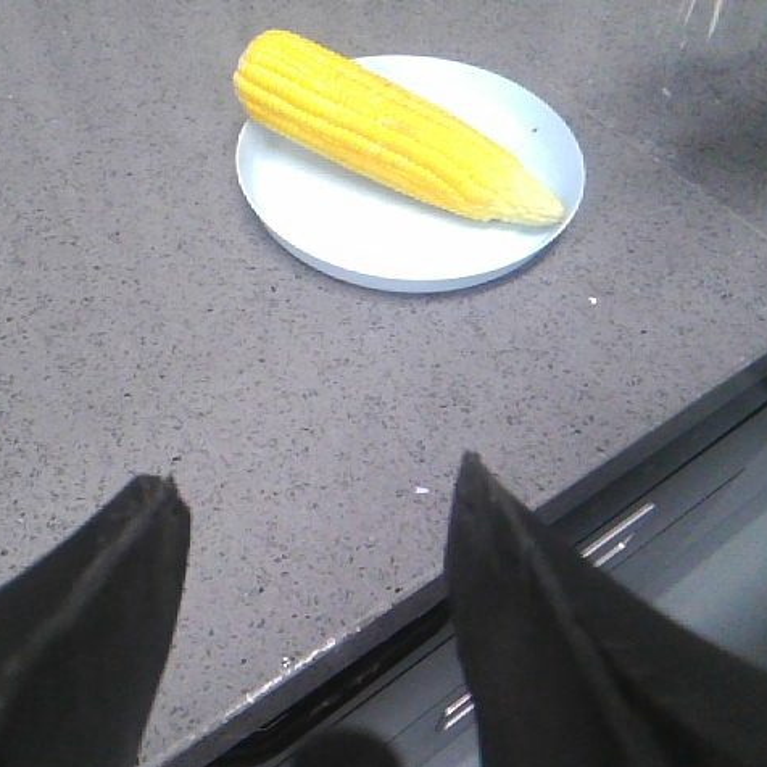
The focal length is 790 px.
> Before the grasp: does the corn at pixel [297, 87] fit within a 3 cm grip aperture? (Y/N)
N.
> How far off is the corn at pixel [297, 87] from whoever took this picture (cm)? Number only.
39.9
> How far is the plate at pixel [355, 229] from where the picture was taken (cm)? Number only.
40.9
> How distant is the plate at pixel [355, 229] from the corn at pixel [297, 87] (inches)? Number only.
3.0
